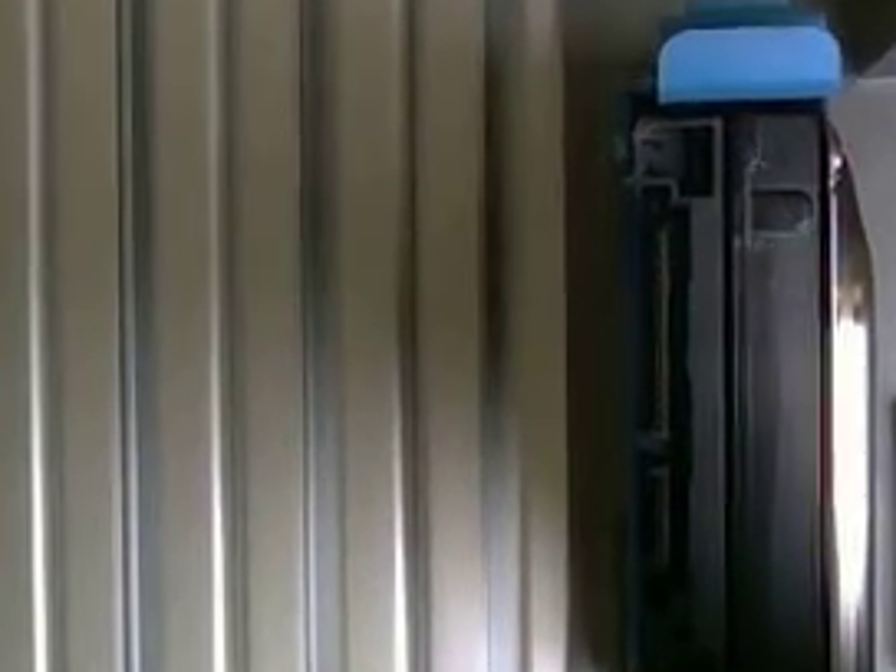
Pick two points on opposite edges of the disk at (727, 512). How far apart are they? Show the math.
Real size ≈ 2.4 cm
Opposite edges: (630, 512), (874, 512)
Apparent size = 874 - 630 = 244 px
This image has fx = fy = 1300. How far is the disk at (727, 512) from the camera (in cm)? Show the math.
Distance from the camera = focal length · real size / apparent size = 1300 · 2.4 / 244 = 12.8 cm
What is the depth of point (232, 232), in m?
0.279
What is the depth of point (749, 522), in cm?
12.5
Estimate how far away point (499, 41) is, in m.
0.276
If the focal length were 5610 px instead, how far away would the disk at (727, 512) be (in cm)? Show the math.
Distance from the camera = focal length · real size / apparent size = 5610 · 2.4 / 244 = 55.2 cm
